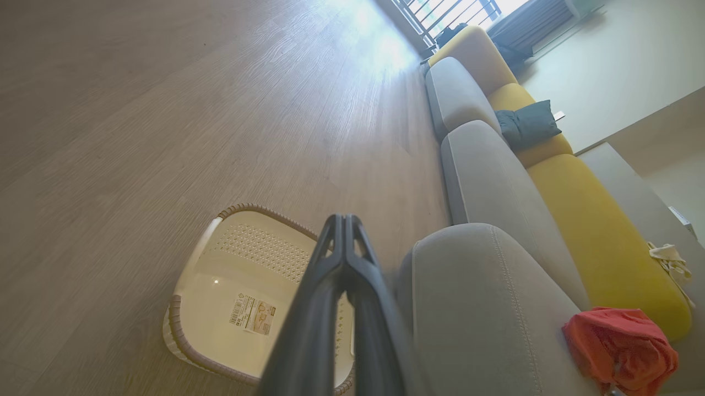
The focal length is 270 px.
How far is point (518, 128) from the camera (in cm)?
184.4
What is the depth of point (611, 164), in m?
1.664
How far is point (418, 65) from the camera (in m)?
2.776
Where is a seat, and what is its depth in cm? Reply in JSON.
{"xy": [484, 308], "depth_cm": 51.9}
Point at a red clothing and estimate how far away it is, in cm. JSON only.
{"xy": [619, 346], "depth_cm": 45.4}
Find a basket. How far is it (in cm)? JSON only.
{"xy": [221, 275], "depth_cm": 47.5}
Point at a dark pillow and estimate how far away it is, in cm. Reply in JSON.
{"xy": [529, 124], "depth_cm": 182.1}
